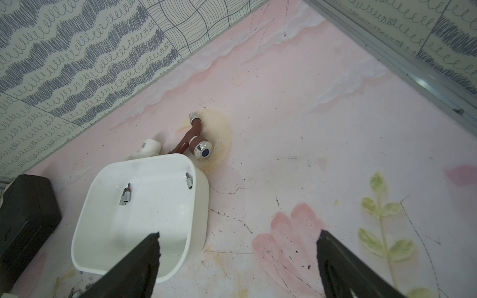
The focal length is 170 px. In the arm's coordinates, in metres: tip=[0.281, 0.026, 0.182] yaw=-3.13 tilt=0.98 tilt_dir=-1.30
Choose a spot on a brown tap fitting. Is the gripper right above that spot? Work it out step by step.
Brown tap fitting: pixel (192, 141)
Spot straight below the gripper: (280, 238)
Error right in the image ≈ -0.138 m
Error up in the image ≈ 0.149 m
Image right, in the arm's axes = (cos(yaw), sin(yaw)) = (cos(-3.13), sin(-3.13)) = (-1.000, -0.012)
Image up, in the arm's axes = (-sin(yaw), cos(yaw)) = (0.012, -1.000)
Move = error right * image right + error up * image up = -0.138 * (-1.000, -0.012) + 0.149 * (0.012, -1.000) = (0.140, -0.147) m
Goal = tip + move = (0.281, 0.026) + (0.140, -0.147) = (0.421, -0.121) m
Distance to move = sqrt(0.140^2 + (-0.147)^2) = 0.203 m
Lined up (within 0.02 m)? 0.203 >= 0.02, so no
